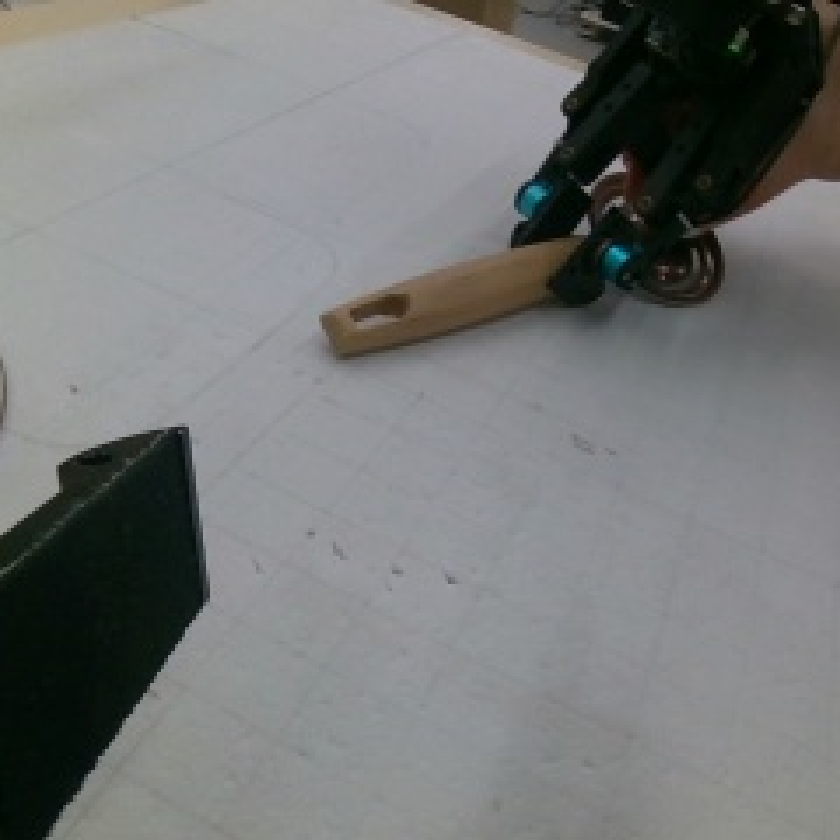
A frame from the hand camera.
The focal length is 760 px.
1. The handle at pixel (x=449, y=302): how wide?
approximately 2.4 cm
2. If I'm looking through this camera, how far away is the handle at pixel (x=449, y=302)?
approximately 27.7 cm
